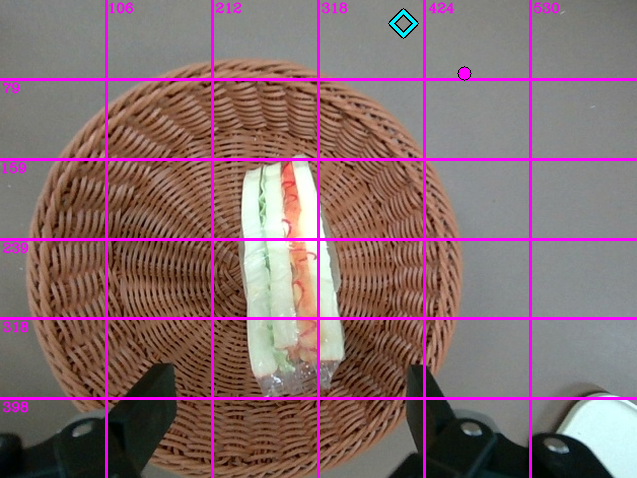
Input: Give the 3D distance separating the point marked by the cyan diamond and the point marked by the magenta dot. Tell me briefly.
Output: Around 2.5 inches.
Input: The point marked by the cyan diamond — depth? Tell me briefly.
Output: 12.2 inches from the camera.
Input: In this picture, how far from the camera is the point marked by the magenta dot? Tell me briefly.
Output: 12.4 inches.
